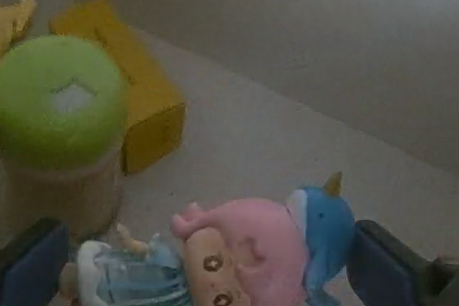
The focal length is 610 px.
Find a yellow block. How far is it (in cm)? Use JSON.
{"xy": [157, 108], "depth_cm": 23.9}
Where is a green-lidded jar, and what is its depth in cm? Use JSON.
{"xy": [53, 97], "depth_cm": 17.9}
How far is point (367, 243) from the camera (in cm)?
12.2
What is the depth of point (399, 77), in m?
0.250
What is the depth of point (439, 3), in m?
0.218
